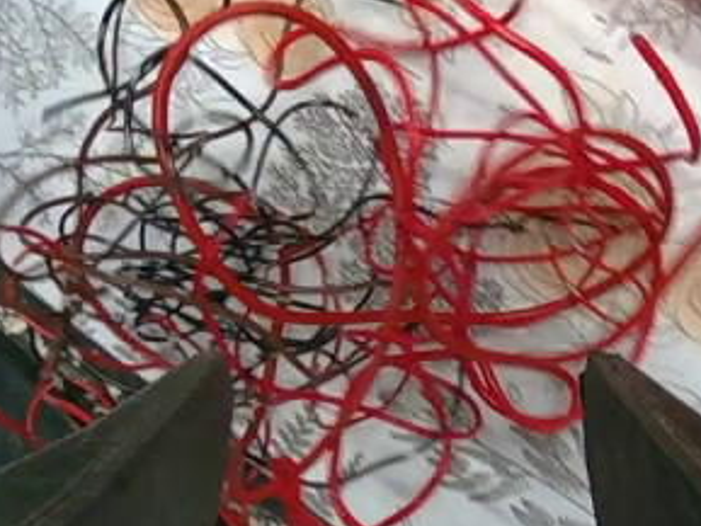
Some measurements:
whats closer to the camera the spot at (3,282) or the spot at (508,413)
The spot at (508,413).

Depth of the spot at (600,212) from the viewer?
Roughly 251 millimetres.

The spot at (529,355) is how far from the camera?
Roughly 257 millimetres.

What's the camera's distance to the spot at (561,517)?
Roughly 254 millimetres.

